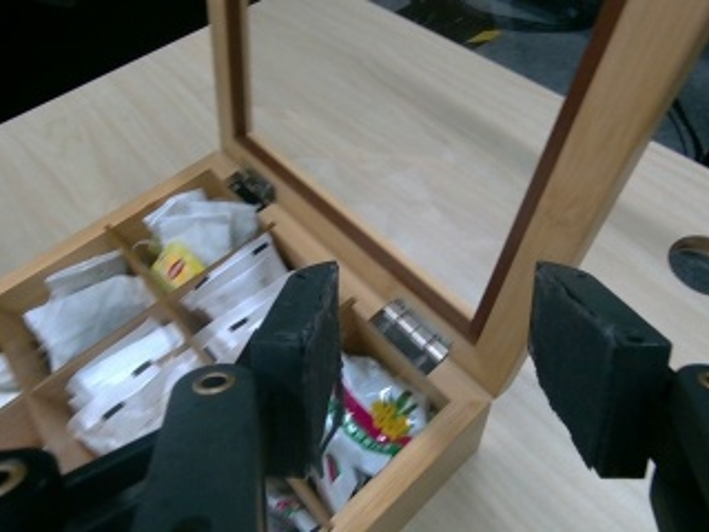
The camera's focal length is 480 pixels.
Give the 3D distance separating the hinge seen at [408, 331] and the frame rail seen at [577, 189]. Give it in inches.
Answer:
4
Quick check: the hinge wider than 1.5in?
Answer:
no
Could you estimate how far the frame rail is from the camera? Give it in inches.
Answer:
6
